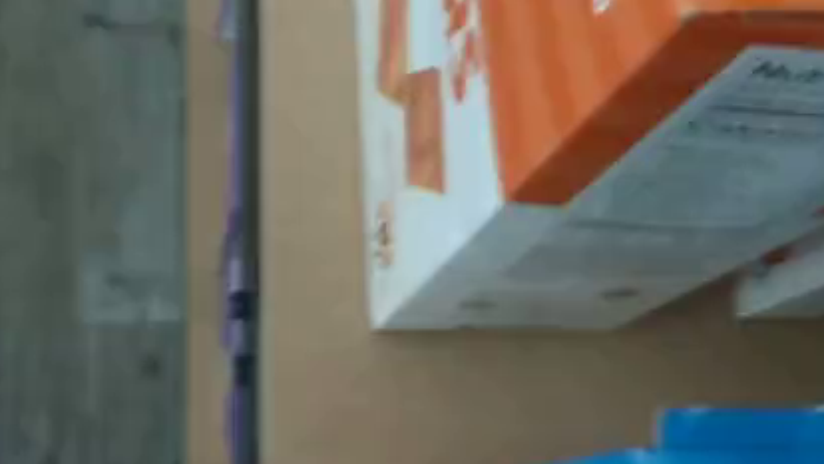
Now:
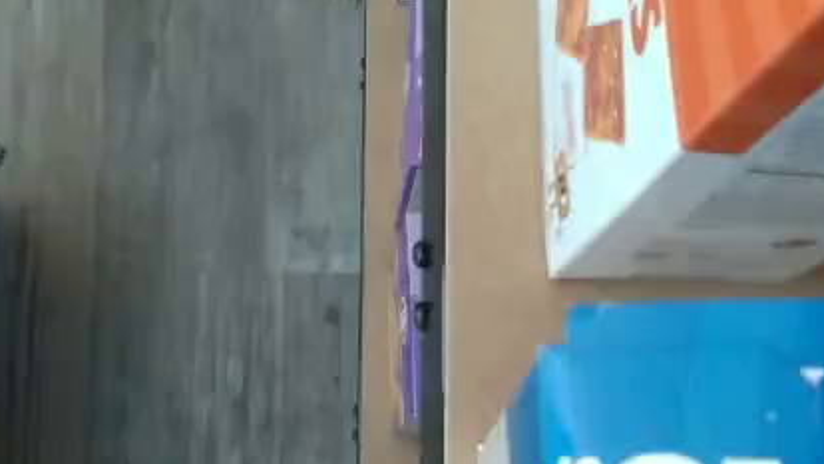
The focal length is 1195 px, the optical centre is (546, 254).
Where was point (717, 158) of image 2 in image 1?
[540, 210]
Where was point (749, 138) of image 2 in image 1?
[570, 191]
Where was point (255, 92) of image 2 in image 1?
[66, 134]
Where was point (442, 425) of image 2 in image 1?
out of view
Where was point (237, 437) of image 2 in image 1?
out of view
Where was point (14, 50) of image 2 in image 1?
out of view
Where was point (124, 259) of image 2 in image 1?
out of view
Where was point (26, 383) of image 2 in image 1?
out of view
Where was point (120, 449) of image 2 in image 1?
out of view
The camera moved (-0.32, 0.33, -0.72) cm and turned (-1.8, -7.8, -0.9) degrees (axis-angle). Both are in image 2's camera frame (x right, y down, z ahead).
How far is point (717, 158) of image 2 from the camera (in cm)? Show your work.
Match in image 1: (540, 210)
Lens distortion: small
With the camera's turn undone = (540, 210) rotated by (1.8, 7.8, 0.9) degrees = (705, 173)
Shift in y = 173 - 158 = 15 px
Pixels from centre = 173 - 254 = -81 px
Depth = (focal length × move down - pixels from centre × move ahead) / shift = (1195 × 0.33 - (-81) × (-0.72)) / 15 = (394.35 - 58.32) / 15 = 336.03 / 15 = 22.4 cm
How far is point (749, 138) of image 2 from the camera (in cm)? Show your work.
Match in image 1: (570, 191)
Lens distortion: small
With the camera's turn undone = (570, 191) rotated by (1.8, 7.8, 0.9) degrees = (736, 154)
Shift in y = 154 - 138 = 16 px
Pixels from centre = 154 - 254 = -100 px
Depth = (focal length × move down - pixels from centre × move ahead) / shift = (1195 × 0.33 - (-100) × (-0.72)) / 16 = (394.35 - 72) / 16 = 322.35 / 16 = 20.1 cm
